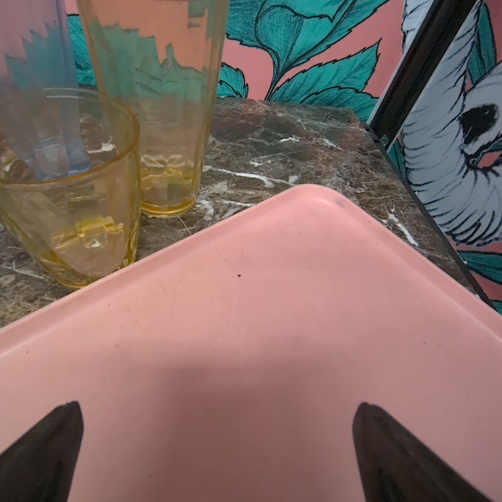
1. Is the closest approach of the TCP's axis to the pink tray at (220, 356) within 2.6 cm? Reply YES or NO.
NO.
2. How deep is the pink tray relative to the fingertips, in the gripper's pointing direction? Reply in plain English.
In the pointing direction, the distance still to close between the jaws and the pink tray is 6.8 cm.
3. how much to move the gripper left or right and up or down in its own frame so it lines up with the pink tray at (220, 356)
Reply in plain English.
The in-plane displacement from the gripper axis to the pink tray at (220, 356) amounts to 0.5 cm to the right and 4.0 cm down.
